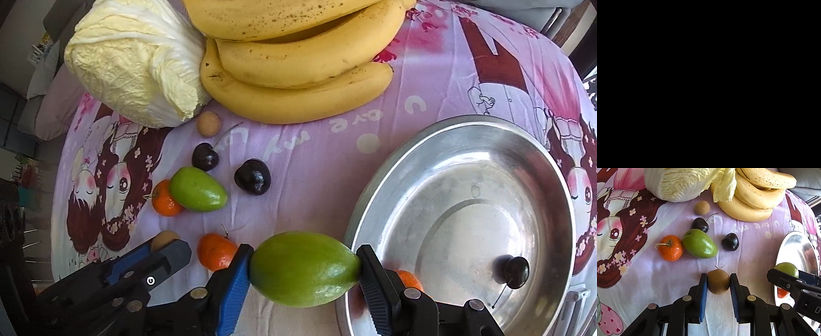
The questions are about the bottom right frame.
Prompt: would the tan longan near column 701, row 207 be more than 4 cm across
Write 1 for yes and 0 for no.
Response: 0

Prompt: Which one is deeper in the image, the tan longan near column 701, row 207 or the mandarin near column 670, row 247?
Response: tan longan

